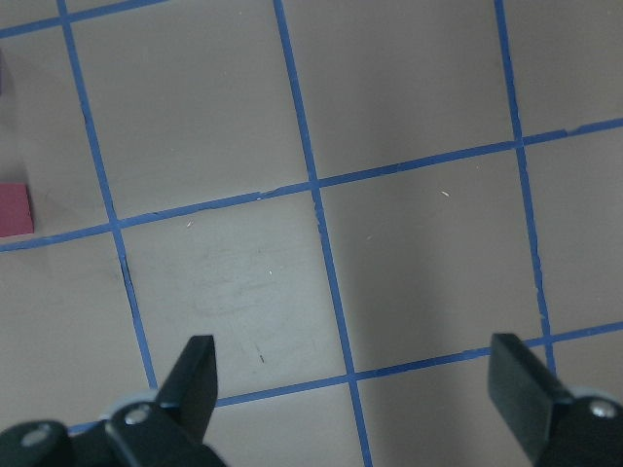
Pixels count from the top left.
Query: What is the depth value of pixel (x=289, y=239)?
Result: about 53.8 cm
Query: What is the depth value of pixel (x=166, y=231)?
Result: about 53.8 cm
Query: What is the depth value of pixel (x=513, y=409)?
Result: about 12.4 cm
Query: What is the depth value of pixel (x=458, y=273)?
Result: about 53.7 cm
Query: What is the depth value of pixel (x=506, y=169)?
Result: about 53.1 cm
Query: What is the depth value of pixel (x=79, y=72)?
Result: about 52.5 cm
